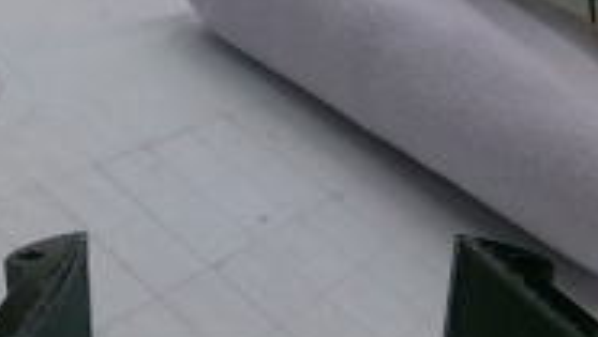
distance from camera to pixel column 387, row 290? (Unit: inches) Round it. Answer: It's about 8 in away.
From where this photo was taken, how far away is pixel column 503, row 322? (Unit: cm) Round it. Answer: Estimated at 9 cm.
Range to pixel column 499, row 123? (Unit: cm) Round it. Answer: Close to 23 cm.
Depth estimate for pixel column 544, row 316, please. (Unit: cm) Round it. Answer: It's about 8 cm away.
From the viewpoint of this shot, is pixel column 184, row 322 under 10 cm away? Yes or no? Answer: No.
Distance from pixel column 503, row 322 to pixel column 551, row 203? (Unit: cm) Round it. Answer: About 14 cm.
